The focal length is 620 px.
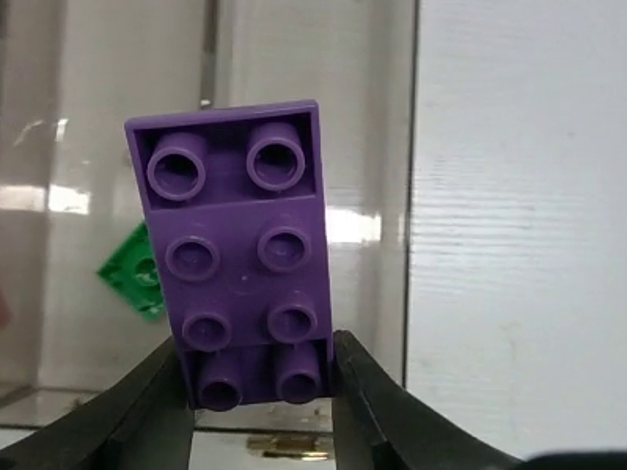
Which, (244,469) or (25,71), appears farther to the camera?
(244,469)

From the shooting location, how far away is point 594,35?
1.001 ft

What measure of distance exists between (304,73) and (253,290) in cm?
19.8

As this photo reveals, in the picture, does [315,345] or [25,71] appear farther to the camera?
[25,71]

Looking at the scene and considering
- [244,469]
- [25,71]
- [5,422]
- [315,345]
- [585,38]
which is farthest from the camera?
[585,38]

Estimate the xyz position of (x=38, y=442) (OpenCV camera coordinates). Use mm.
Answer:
(-37, 28, 81)

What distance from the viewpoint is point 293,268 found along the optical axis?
111mm

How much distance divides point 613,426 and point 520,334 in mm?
62

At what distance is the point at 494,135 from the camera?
0.30 meters

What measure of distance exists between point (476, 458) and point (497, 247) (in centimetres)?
23.0

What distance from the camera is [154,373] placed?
111mm

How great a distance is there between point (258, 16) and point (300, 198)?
8.31 inches

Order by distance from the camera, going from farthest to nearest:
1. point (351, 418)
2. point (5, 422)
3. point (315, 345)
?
point (5, 422) → point (315, 345) → point (351, 418)

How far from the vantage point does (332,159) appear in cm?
29.2

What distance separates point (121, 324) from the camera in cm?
27.9

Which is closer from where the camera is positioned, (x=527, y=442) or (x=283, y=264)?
(x=283, y=264)

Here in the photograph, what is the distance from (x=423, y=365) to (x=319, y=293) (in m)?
0.18

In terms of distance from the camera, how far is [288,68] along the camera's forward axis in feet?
0.97

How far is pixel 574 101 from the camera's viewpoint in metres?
0.30

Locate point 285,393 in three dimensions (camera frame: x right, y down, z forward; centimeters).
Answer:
(-0.6, 3.2, 12.5)

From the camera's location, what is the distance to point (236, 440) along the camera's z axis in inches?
11.01

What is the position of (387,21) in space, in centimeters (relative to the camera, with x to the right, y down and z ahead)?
(3.4, -10.0, 29.9)

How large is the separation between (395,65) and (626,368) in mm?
179
